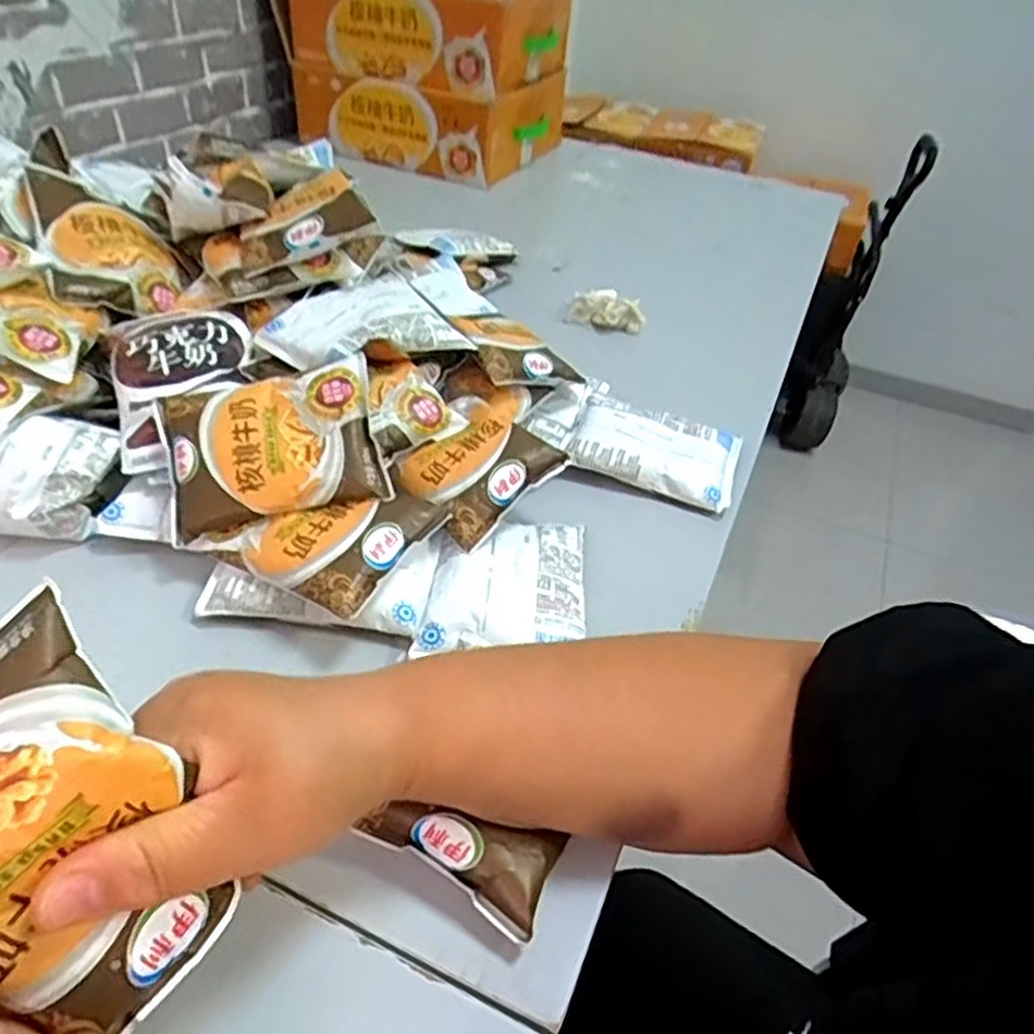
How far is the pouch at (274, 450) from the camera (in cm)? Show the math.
Edge pixels: (170, 471), (368, 428)
Real size: about 12.3 cm
Size in the image = sqrt((368 - 170)^2 + (471 - 428)^2) = 203 px
Focal length: about 750 px
Distance from the camera = focal length * real size / size in the image = 750 * 12.3 / 203 = 45.4 cm
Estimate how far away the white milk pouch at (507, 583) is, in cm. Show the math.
Edge pixels: (408, 650), (585, 628)
Real size: about 10.7 cm
Size in the image = sqrt((585 - 408)^2 + (650 - 628)^2) = 178 px
Distance from the camera = focal length * real size / size in the image = 750 * 10.7 / 178 = 45.1 cm
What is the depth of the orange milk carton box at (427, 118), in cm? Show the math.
Edge pixels: (297, 123), (561, 130)
Real size: about 39.2 cm
Size in the image = sqrt((561 - 297)^2 + (130 - 123)^2) = 264 px
Distance from the camera = focal length * real size / size in the image = 750 * 39.2 / 264 = 111.4 cm
